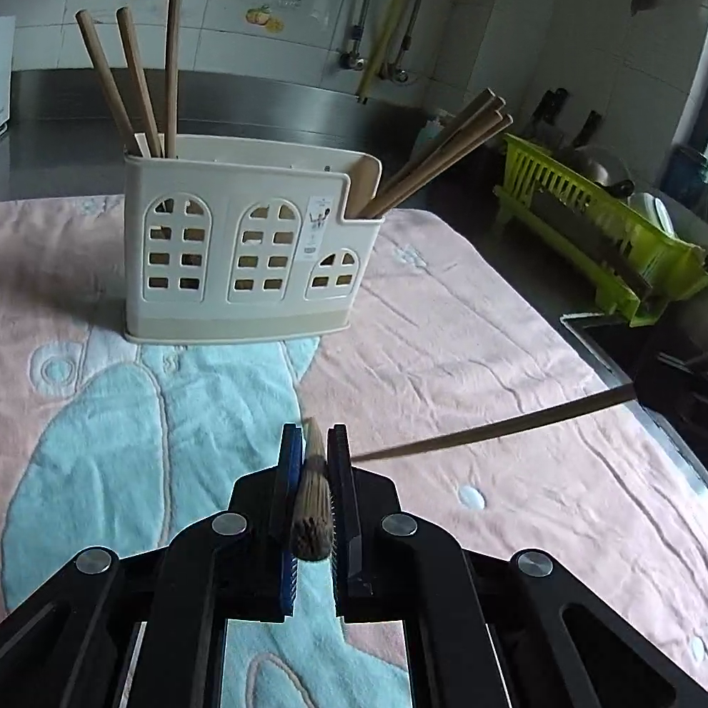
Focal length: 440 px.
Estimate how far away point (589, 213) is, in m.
0.650
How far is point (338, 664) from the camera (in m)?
0.171
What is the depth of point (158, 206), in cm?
25.9
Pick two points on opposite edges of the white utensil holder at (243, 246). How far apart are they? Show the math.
Physical size ≈ 15.6 cm
Opposite edges: (253, 139), (254, 341)
Size in pixels = sqrt((254 - 253)^2 + (341 - 139)^2) = 202 px
